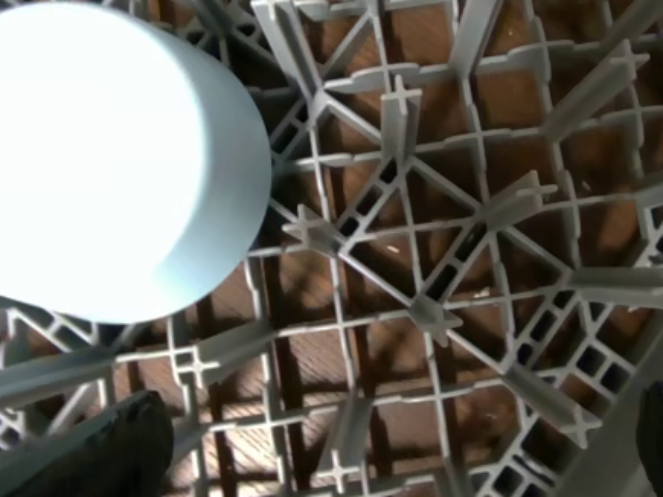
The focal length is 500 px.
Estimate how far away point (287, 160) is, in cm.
23.4
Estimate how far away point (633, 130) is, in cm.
23.4
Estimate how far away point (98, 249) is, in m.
0.150
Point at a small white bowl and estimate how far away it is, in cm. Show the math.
Position in the image: (89, 145)
Edge pixels: (41, 305), (127, 17)
Size in pixels = sqrt((127 - 41)**2 + (305 - 17)**2) = 301 px
Real size ~ 9.6 cm
Distance from the camera = focal length * real size / size in pixels = 500 * 9.6 / 301 = 15.9 cm
